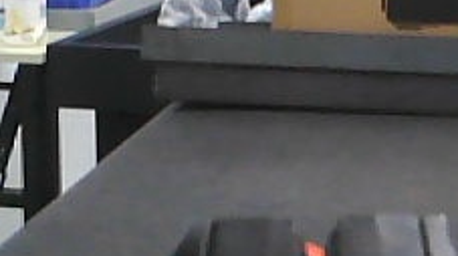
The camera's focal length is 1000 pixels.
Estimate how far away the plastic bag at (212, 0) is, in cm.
159.3
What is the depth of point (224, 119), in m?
0.95
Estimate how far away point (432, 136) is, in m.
0.90
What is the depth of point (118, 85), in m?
1.40
